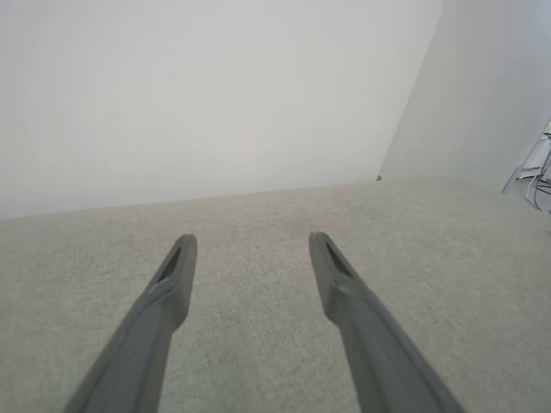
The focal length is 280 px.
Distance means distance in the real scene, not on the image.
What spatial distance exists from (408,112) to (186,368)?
0.740 m

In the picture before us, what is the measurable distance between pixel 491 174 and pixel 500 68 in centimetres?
46.9

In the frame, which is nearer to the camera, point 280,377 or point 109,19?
point 280,377

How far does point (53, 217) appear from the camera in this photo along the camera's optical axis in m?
0.268

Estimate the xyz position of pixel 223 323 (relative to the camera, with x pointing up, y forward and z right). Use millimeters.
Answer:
(-79, 192, -35)

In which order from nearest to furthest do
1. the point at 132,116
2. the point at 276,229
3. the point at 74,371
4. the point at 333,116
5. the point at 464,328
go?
the point at 74,371 → the point at 464,328 → the point at 276,229 → the point at 132,116 → the point at 333,116

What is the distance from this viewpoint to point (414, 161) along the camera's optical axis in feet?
2.727

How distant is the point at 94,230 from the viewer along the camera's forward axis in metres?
0.257

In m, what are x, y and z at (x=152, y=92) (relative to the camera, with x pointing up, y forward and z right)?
(0.167, 0.390, -0.178)

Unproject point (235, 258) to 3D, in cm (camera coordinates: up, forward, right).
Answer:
(-4.5, 24.8, -3.6)

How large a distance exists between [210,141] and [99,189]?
0.192m

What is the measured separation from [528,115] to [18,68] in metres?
1.457

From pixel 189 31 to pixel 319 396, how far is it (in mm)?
434

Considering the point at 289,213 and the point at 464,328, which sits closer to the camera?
the point at 464,328

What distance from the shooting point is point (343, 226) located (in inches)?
12.43

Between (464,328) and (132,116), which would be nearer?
(464,328)

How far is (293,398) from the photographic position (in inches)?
6.31

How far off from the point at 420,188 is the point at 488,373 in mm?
306

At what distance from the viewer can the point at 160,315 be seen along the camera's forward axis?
74mm

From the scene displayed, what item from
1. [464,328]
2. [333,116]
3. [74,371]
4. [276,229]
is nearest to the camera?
[74,371]

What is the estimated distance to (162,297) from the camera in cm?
7.8

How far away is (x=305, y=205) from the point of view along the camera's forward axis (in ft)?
1.149

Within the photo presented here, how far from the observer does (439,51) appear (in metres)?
0.651
